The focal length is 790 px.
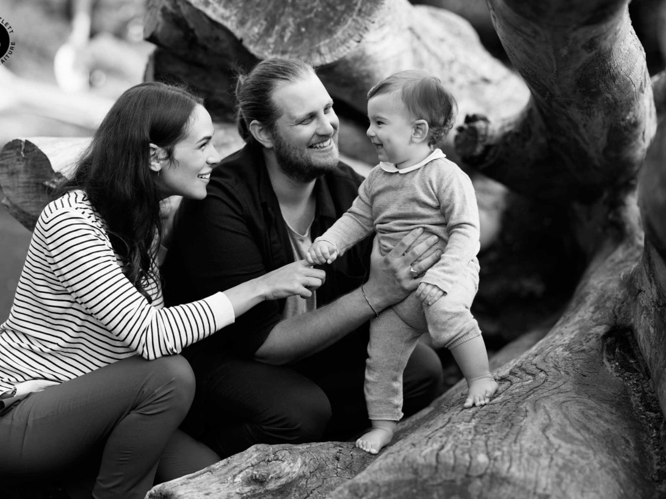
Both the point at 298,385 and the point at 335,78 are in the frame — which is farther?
the point at 335,78

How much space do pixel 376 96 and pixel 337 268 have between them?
30.2 inches

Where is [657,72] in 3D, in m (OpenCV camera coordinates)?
(2.13, -1.17, 5.20)

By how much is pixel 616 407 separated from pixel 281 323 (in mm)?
1148

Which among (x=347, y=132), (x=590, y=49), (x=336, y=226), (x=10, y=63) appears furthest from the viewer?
(x=10, y=63)

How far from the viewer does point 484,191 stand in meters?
4.18

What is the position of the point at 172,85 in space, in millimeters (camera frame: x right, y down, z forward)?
(-590, -605, 2882)

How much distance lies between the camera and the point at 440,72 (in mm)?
3938

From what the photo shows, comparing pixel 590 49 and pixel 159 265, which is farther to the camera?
pixel 159 265

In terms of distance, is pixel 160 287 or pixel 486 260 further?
pixel 486 260

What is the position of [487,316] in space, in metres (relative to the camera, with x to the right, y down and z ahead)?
(0.83, 0.36, 4.22)

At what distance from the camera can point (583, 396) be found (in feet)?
6.93

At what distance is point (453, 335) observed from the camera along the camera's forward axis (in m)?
2.37

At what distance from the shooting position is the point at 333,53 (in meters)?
3.31

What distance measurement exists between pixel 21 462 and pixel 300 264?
1046mm

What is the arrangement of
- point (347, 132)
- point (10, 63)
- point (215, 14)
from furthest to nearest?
1. point (10, 63)
2. point (347, 132)
3. point (215, 14)

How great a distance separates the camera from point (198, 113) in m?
2.63

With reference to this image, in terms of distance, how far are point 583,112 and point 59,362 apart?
1.97 meters

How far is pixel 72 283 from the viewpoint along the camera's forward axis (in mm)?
2356

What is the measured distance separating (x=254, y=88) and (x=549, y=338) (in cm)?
138

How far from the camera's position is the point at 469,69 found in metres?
4.16

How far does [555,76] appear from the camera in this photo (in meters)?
2.43

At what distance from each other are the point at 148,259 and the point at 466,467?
1.33 m
